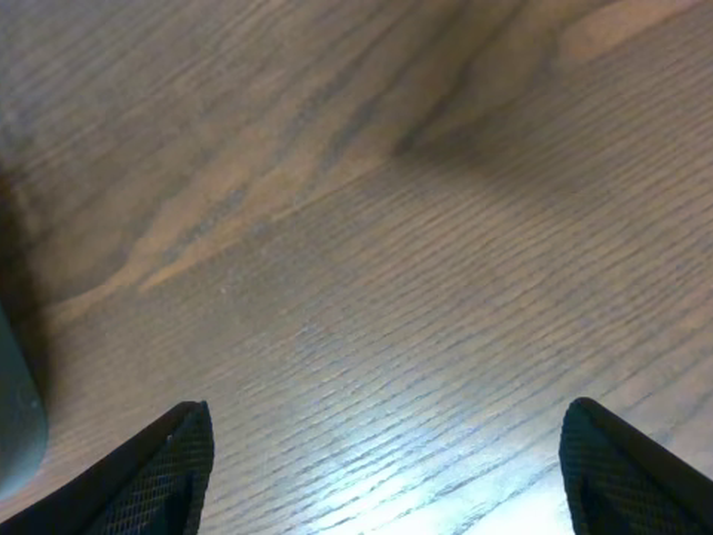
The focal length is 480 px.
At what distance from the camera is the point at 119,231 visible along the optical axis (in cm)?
25.1

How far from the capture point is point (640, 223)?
0.196 metres

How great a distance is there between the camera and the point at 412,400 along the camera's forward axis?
21.7 centimetres

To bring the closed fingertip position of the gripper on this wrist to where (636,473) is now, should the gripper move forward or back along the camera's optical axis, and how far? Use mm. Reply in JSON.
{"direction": "back", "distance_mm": 23}

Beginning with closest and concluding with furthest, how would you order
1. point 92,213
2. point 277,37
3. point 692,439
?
point 692,439 → point 277,37 → point 92,213

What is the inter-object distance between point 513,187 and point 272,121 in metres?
0.117

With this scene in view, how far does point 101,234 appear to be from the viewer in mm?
253

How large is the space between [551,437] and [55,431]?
0.246 meters

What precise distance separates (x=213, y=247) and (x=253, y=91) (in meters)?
0.078

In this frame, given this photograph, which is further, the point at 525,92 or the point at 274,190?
the point at 274,190

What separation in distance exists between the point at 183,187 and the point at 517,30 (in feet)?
0.567

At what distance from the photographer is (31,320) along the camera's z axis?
0.262 m

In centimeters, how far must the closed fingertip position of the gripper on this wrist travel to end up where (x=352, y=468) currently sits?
14.1

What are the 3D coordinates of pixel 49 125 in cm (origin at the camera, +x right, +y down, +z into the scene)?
(-16.0, -7.4, 26.1)

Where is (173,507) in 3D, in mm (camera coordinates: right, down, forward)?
(-33, 43, 89)

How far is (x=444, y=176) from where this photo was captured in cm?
21.4

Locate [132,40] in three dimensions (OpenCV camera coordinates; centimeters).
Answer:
(-11.3, -11.5, 25.0)

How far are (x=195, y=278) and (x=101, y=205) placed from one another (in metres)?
0.064

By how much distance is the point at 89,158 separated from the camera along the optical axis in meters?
0.255

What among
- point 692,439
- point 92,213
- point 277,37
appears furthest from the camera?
point 92,213

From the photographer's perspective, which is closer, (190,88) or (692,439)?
(692,439)

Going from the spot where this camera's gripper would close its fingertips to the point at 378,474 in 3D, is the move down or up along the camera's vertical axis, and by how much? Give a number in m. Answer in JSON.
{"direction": "down", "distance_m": 0.060}

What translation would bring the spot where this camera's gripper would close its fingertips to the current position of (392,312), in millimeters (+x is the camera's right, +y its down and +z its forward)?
(11, -14, 124)

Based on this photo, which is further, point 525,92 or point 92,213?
point 92,213

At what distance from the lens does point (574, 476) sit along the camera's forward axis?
0.092 m

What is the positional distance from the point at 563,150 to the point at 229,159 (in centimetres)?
15.5

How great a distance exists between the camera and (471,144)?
211 mm
